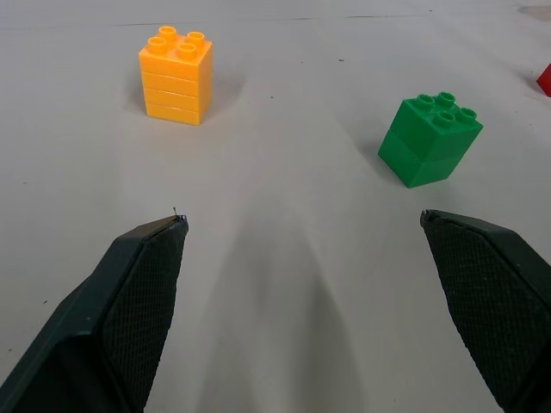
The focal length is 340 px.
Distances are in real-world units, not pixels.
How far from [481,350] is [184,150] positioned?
15.9 centimetres

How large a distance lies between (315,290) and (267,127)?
0.372ft

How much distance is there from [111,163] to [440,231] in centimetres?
15.2

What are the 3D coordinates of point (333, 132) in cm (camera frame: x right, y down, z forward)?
(3.7, -4.8, 21.7)

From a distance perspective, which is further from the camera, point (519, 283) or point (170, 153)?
point (170, 153)

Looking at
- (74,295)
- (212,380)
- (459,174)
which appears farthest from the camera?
(459,174)

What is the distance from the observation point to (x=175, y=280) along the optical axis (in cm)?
9.0

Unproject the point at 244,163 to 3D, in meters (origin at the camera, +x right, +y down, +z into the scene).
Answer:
(-0.016, -0.024, 0.184)

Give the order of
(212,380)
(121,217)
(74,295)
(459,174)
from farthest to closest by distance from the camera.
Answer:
(459,174)
(121,217)
(212,380)
(74,295)

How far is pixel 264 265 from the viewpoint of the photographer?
0.464ft

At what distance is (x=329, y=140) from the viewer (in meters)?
0.211

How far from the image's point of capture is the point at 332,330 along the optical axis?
0.126 m

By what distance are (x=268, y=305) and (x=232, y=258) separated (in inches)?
0.97

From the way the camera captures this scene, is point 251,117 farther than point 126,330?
Yes

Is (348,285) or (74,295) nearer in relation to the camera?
(74,295)

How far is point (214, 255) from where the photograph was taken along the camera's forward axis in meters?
0.141

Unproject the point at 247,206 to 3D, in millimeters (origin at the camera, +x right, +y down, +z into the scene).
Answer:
(-13, -1, 163)

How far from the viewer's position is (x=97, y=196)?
153mm

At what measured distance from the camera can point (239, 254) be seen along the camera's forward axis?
5.64 inches

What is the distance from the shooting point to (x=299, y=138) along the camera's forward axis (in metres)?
0.208

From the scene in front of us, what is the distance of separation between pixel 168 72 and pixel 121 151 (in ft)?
0.156

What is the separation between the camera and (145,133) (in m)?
0.190

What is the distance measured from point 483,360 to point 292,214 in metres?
0.102
